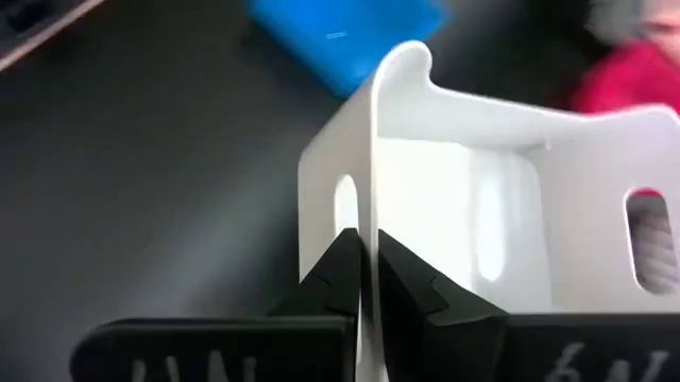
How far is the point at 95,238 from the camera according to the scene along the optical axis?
0.848 feet

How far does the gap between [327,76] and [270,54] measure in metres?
0.061

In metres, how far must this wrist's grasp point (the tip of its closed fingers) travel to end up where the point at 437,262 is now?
0.105

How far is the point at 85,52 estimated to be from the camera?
11.24 inches

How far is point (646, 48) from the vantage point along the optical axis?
15.08 inches

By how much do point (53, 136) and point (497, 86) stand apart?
16.58 inches

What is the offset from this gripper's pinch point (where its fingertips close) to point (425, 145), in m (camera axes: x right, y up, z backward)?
(0.043, 0.046, -0.099)

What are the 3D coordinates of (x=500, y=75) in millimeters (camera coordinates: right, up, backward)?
(185, 130, -386)

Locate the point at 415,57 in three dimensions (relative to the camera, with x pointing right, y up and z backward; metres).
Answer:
(0.032, 0.053, -0.137)

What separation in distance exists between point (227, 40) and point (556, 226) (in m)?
0.309

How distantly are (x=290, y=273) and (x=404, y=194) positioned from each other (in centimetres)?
13.5

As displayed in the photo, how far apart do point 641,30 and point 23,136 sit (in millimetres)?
617

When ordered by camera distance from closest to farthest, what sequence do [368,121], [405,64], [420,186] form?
[368,121]
[405,64]
[420,186]

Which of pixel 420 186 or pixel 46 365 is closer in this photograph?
pixel 420 186

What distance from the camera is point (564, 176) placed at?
23.0cm

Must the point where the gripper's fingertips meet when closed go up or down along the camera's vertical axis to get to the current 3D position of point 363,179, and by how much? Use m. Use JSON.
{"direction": "up", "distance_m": 0.022}

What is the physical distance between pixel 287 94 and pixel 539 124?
0.207 m

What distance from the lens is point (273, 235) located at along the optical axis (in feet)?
0.951

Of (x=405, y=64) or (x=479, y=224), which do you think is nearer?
(x=405, y=64)

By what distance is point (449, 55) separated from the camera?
14.77 inches

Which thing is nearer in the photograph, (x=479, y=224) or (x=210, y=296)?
(x=479, y=224)

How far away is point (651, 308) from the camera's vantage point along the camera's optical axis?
19.9 centimetres

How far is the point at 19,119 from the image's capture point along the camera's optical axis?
264mm

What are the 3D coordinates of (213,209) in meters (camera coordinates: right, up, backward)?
(-0.100, -0.015, -0.283)

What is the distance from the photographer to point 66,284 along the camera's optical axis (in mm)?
248

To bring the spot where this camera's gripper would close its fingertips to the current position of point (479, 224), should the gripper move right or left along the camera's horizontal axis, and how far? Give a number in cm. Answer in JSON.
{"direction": "right", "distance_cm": 8.0}

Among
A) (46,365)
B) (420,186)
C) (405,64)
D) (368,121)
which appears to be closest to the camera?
(368,121)
